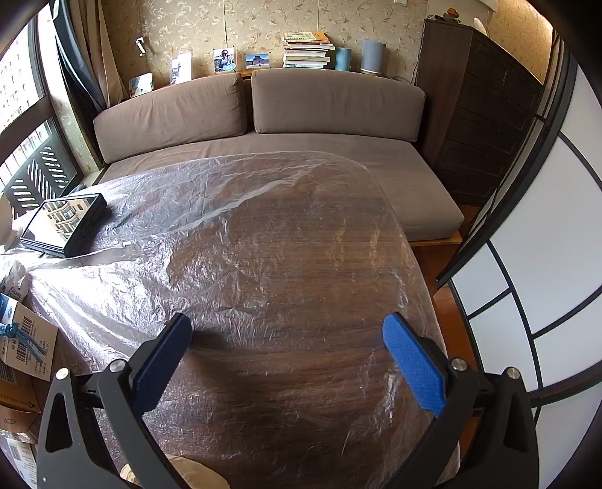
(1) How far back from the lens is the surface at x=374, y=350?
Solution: 107 millimetres
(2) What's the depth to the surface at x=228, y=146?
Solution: 1030 millimetres
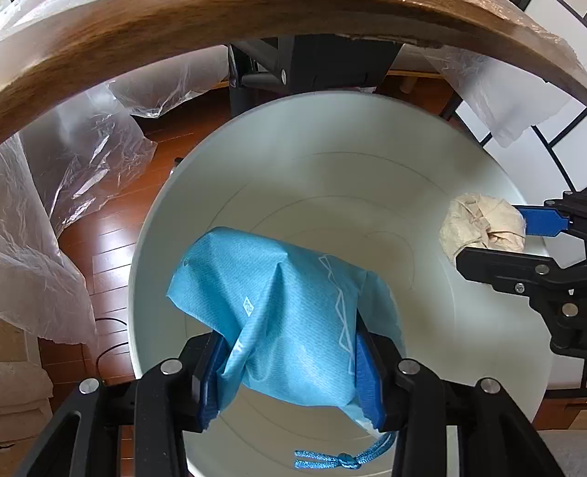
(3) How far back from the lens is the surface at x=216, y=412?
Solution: 70 millimetres
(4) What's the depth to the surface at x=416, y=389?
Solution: 62 millimetres
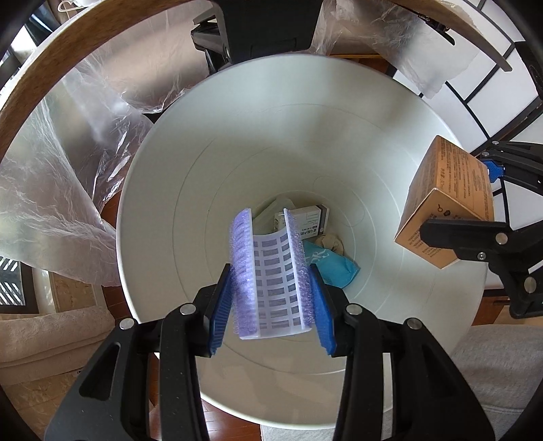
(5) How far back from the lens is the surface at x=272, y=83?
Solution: 145 millimetres
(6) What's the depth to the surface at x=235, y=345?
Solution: 142 millimetres
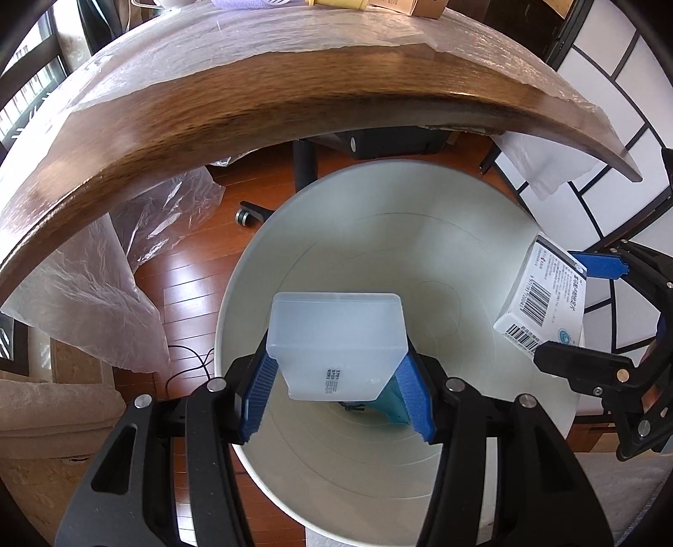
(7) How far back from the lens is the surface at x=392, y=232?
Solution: 204 millimetres
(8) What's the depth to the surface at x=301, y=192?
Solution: 160 millimetres
